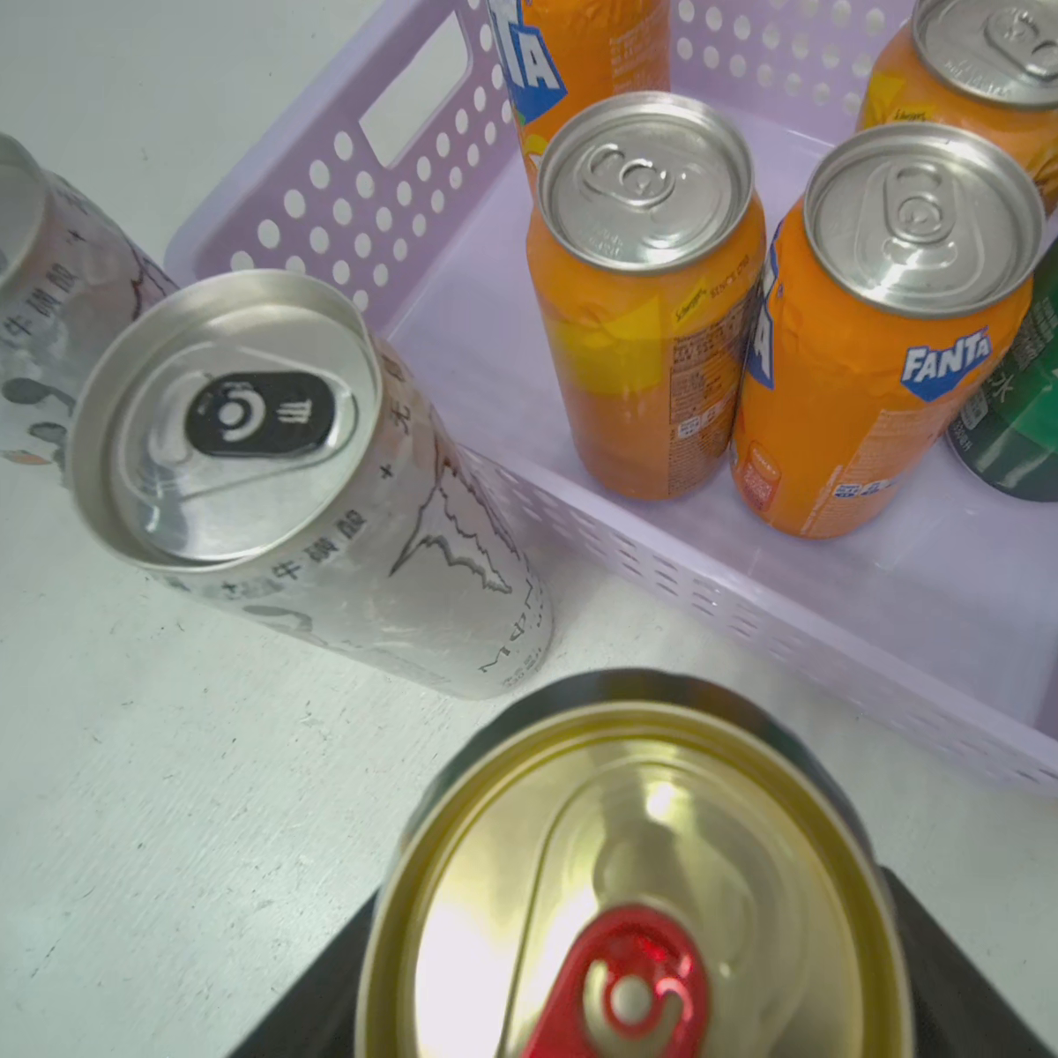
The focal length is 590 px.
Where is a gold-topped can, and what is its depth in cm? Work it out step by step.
Position in the image: (625, 878)
Edges: (391, 863), (876, 863)
Span in pixels = 876 − 391 = 485 px
Physical span ≈ 5.4 cm
Depth = focal length × physical span / span in pixels = 590 × 5.4 / 485 = 6.6 cm
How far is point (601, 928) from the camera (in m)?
0.063
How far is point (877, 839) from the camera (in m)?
0.203
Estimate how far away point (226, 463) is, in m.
0.102
